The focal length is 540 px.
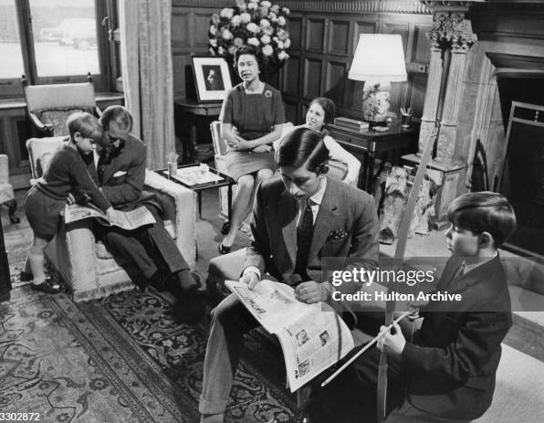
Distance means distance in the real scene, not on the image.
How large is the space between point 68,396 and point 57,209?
3.36ft

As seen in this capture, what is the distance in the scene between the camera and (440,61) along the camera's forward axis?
3845 mm

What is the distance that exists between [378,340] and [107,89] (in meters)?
4.42

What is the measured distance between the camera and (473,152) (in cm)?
397

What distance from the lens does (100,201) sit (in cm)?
280

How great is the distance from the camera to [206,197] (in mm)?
4679

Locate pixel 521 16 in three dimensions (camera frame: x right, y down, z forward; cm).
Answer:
(156, -122, 340)

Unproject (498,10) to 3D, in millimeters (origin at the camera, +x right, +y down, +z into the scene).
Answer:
(1466, -1298, 3511)

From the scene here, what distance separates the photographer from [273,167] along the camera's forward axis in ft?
12.3

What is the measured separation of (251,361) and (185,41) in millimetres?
3715

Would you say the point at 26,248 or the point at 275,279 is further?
the point at 26,248

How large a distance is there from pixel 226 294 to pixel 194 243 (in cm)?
72

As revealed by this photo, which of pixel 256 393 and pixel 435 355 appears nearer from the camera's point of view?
pixel 435 355

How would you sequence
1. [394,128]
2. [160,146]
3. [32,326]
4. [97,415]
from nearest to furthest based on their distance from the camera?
1. [97,415]
2. [32,326]
3. [394,128]
4. [160,146]

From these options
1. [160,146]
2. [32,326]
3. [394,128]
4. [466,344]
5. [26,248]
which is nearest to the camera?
[466,344]

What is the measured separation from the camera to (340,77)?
4912 millimetres

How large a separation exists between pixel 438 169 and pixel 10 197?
2.96 m

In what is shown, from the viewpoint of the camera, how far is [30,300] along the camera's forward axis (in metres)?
2.89

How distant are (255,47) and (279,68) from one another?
0.49m

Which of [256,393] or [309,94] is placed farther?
[309,94]

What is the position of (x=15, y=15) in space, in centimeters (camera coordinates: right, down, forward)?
(-212, -161, 449)

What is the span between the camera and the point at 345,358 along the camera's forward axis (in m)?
1.90

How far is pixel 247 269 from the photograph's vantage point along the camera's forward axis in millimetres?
2007
